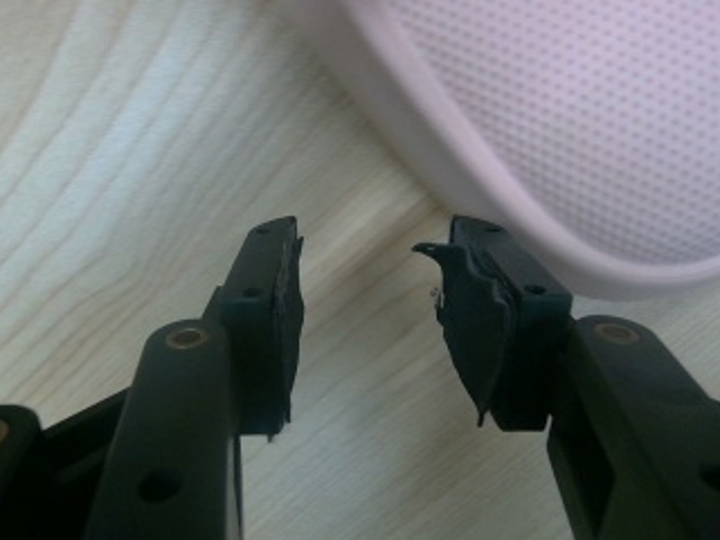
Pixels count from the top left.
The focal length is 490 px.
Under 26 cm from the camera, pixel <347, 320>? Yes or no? Yes
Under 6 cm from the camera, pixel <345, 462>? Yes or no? No
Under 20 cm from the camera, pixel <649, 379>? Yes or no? Yes
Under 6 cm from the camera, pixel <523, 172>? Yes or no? No
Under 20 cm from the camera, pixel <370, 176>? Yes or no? Yes
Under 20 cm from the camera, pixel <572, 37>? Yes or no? Yes
